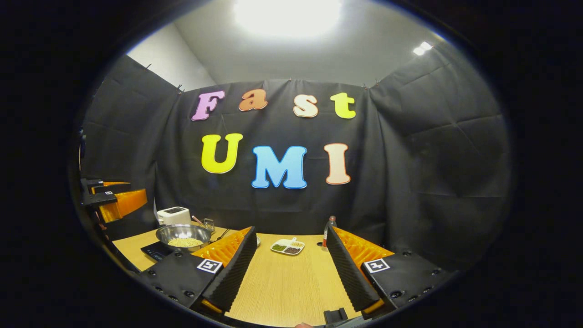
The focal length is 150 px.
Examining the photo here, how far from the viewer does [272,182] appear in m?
0.931

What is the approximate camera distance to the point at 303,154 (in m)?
0.964

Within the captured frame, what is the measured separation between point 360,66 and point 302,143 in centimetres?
221.5

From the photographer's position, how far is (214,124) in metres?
0.987

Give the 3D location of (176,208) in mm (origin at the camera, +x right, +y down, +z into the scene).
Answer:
(-710, 282, 653)

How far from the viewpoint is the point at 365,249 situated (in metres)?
0.089

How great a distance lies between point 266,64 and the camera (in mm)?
1894

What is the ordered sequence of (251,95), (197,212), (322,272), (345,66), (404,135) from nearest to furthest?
(322,272), (404,135), (197,212), (251,95), (345,66)

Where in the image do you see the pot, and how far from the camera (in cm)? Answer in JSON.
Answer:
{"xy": [183, 234], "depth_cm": 49.7}

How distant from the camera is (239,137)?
3.203 feet

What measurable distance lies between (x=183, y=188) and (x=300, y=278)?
3.353 ft

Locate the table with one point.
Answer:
(282,287)

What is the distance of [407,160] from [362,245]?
830mm

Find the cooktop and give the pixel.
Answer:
[152, 250]

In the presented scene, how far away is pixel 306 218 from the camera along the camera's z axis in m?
0.898

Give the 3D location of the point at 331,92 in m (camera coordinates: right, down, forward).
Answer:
(0.333, -0.735, 1.087)

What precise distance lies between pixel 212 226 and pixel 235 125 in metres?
0.818

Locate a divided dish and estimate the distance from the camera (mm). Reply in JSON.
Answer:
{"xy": [287, 246], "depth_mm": 668}

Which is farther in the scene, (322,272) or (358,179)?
(358,179)

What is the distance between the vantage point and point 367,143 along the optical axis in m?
0.951

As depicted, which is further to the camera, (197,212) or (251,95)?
(251,95)
